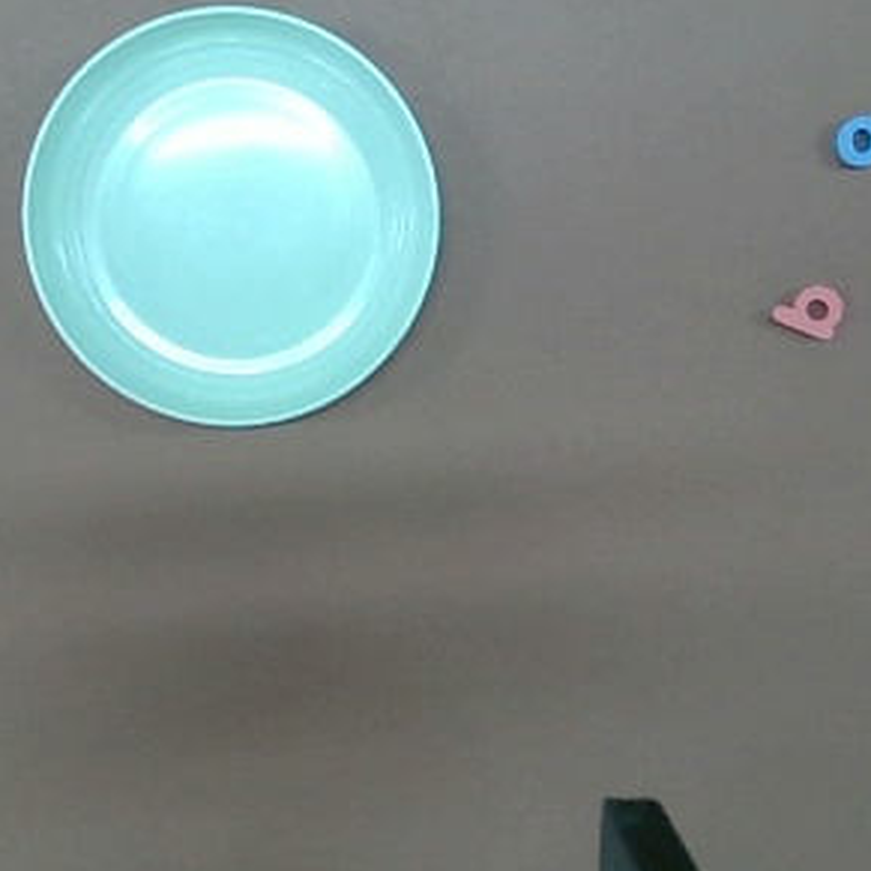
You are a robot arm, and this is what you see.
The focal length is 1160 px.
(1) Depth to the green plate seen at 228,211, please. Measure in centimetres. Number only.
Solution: 57.1
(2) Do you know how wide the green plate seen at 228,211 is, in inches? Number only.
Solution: 7.8
